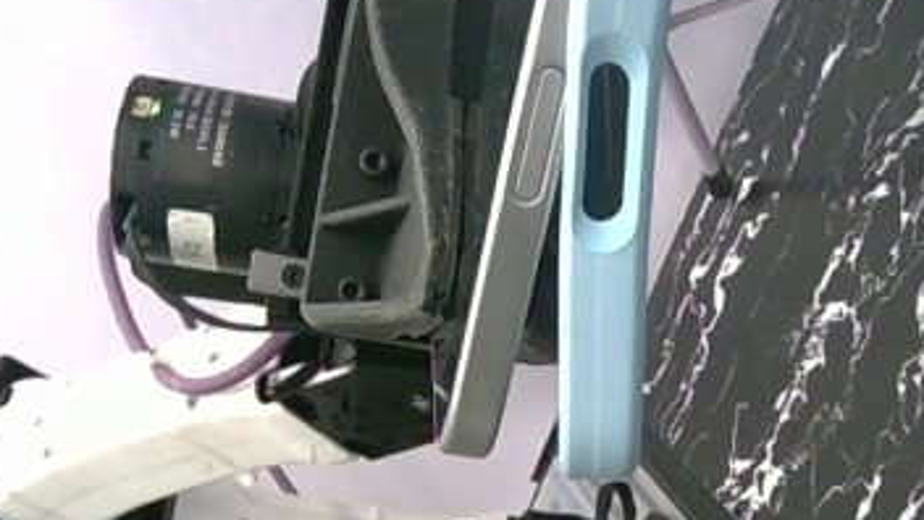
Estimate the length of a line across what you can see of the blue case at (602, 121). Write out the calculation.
True size ≈ 1.1 cm
Edges: (566, 118), (655, 126)
Size in the image = √((655 − 566)² + (126 − 118)²) = 89 px
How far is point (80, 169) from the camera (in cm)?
73.2
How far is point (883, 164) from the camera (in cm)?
64.0
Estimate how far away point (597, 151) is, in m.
0.126
